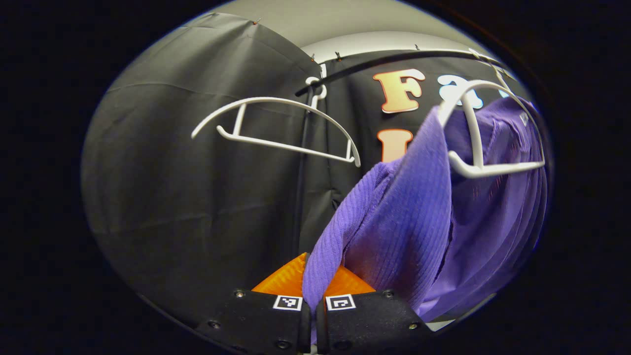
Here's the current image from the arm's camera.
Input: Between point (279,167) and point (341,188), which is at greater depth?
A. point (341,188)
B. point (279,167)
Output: A. point (341,188)
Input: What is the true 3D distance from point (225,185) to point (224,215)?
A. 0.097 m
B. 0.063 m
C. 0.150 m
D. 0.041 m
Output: A. 0.097 m
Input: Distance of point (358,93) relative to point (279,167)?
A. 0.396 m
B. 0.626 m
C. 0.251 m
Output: B. 0.626 m
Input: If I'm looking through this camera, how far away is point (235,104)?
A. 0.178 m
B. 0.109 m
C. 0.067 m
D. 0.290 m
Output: A. 0.178 m
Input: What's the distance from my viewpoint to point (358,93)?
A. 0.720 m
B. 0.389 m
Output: A. 0.720 m
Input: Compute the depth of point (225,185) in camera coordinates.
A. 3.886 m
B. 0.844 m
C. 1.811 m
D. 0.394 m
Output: D. 0.394 m
